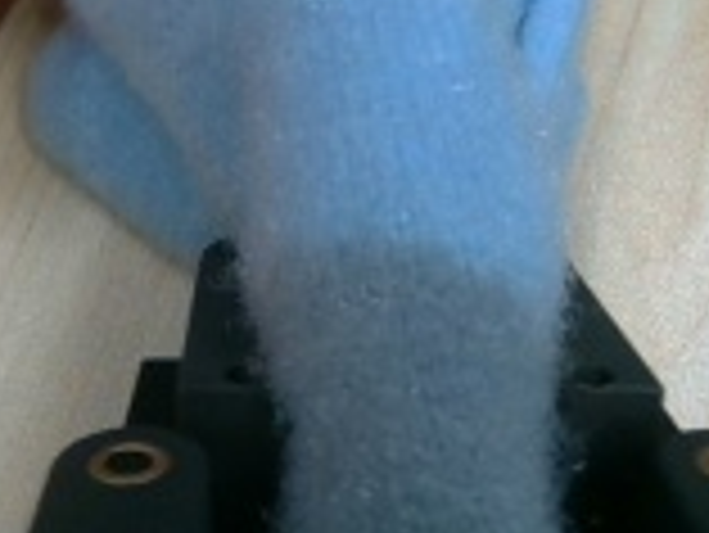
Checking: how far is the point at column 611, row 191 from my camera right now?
about 4.9 inches
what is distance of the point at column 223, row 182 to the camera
about 3.5 inches
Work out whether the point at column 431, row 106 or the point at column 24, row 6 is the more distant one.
the point at column 24, row 6
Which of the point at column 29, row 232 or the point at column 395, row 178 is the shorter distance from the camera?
the point at column 395, row 178
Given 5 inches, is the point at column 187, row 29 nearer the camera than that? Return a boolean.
true
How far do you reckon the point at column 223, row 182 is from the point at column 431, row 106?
about 0.8 inches
